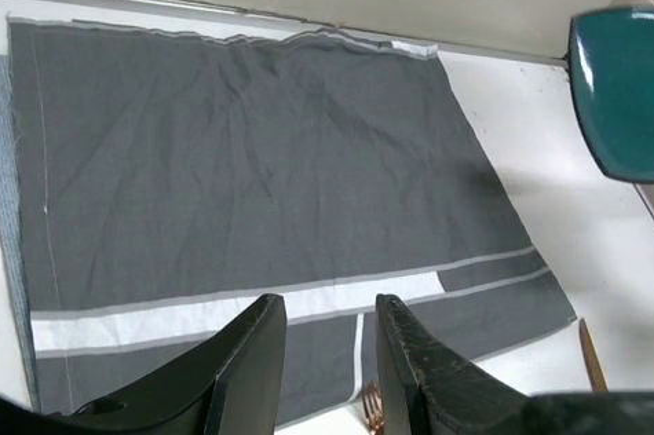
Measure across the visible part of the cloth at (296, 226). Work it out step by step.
Physical size ≈ 52.6 cm
Edge pixels: (21, 218), (526, 234)
Apparent size = √((526 − 21)² + (234 − 218)²) = 505 px
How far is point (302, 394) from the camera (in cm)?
44.6
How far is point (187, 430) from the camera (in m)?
0.06
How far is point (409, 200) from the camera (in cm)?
59.9
